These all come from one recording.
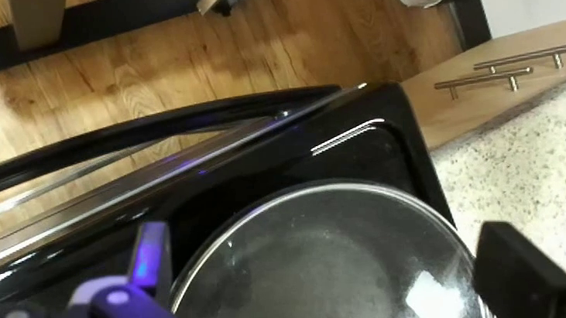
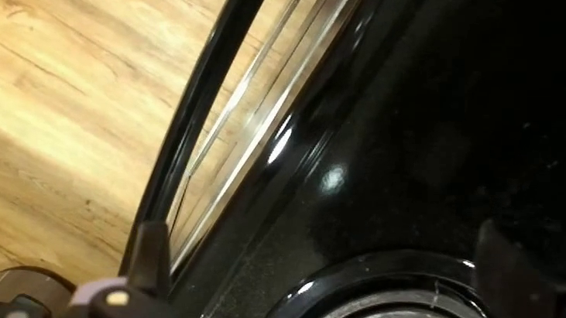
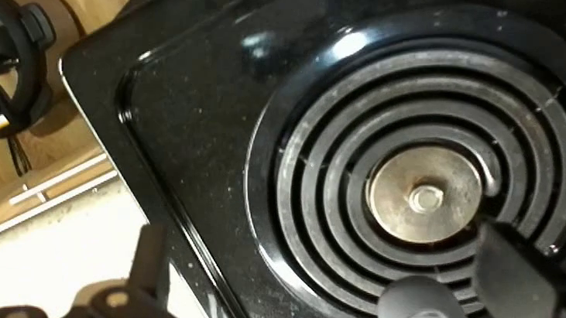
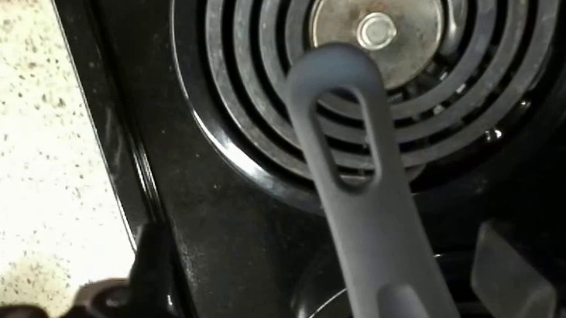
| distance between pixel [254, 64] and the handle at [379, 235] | 11.9 centimeters. |
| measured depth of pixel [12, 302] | 38.5 centimeters. |
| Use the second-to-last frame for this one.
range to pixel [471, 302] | 31.5 centimeters. |
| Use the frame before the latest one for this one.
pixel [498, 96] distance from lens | 27.9 centimeters. |
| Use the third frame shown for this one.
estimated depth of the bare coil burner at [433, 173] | 29.1 centimeters. |
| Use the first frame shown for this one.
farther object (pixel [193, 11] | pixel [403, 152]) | Pixel [193, 11]. |
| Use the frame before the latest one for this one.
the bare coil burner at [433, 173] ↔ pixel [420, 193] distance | 1.2 centimeters. |
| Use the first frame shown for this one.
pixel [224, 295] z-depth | 35.8 centimeters. |
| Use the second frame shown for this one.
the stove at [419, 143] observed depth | 31.8 centimeters. |
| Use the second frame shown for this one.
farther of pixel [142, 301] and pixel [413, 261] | Pixel [413, 261]. |
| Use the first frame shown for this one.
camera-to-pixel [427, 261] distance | 42.2 centimeters. |
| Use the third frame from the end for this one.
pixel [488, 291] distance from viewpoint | 16.0 centimeters. |
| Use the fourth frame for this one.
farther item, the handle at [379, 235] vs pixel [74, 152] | Pixel [74, 152]. |
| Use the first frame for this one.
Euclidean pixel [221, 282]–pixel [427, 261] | 15.8 centimeters. |
